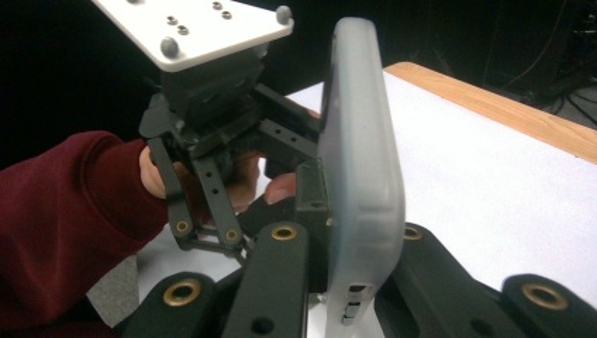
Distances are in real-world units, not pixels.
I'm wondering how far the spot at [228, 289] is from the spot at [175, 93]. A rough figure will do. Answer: about 11cm
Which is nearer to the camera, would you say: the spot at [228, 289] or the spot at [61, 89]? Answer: the spot at [228, 289]
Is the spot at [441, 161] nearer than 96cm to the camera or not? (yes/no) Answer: yes
